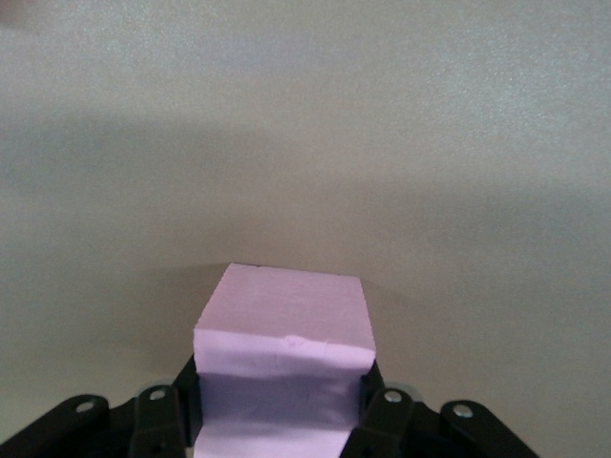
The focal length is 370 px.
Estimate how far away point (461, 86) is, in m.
0.15
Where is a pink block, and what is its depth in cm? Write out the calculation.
Pixel: (284, 347)
Edge pixels: (196, 361), (372, 361)
Size in pixels = 372 - 196 = 176 px
Real size ≈ 6.3 cm
Distance = focal length · real size / size in pixels = 370 · 6.3 / 176 = 13.2 cm
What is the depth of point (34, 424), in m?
0.10
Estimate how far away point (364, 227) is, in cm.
16.9
